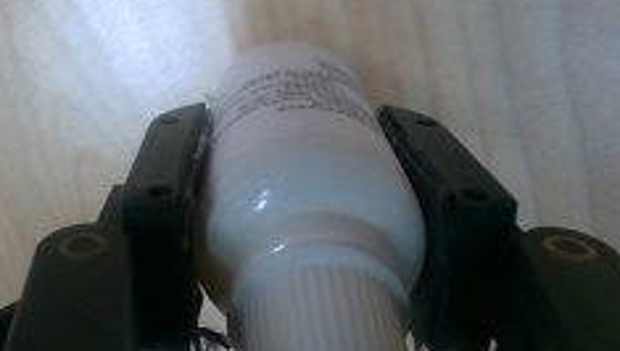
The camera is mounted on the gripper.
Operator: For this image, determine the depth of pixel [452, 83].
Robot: 0.131 m
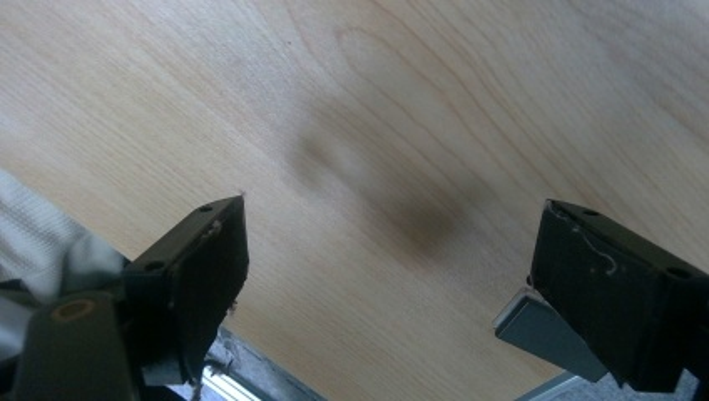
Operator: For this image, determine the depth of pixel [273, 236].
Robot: 0.139 m
